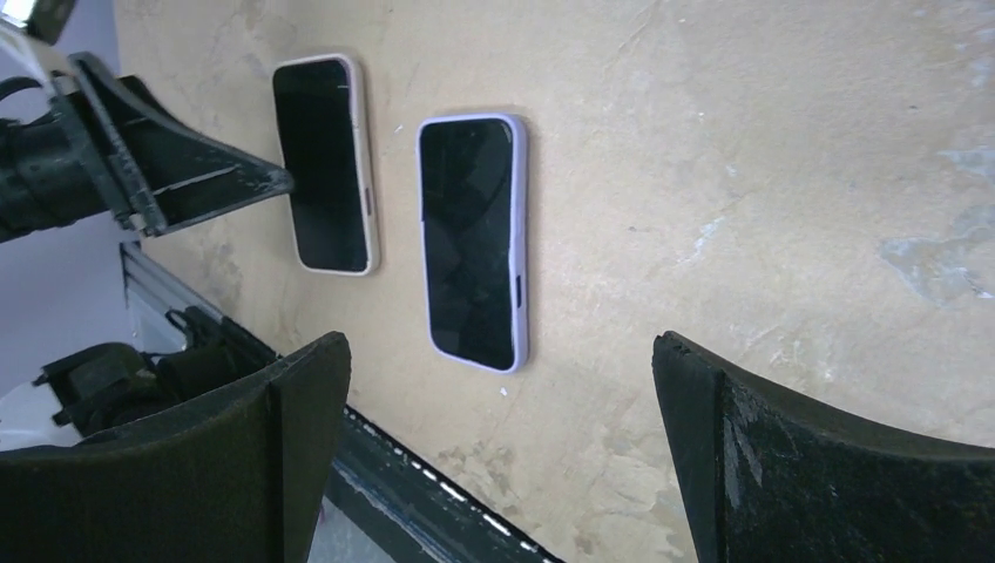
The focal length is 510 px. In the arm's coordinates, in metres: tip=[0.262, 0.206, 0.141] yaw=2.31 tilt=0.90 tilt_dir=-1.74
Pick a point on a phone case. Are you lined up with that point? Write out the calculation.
Phone case: pixel (520, 137)
Going straight down, the gripper lands at: (667, 272)
Gap right in the image ≈ -0.079 m
Gap up in the image ≈ 0.065 m
Image right, in the arm's axes = (cos(yaw), sin(yaw)) = (cos(2.31), sin(2.31)) = (-0.674, 0.739)
Image up, in the arm's axes = (-sin(yaw), cos(yaw)) = (-0.739, -0.674)
Move = gap right * image right + gap up * image up = -0.079 * (-0.674, 0.739) + 0.065 * (-0.739, -0.674) = (0.005, -0.102) m
New position = tip + move = (0.262, 0.206) + (0.005, -0.102) = (0.267, 0.104) m
Distance to move = sqrt(0.005^2 + (-0.102)^2) = 0.102 m
Lined up (within 0.02 m)? 0.102 >= 0.02, so no
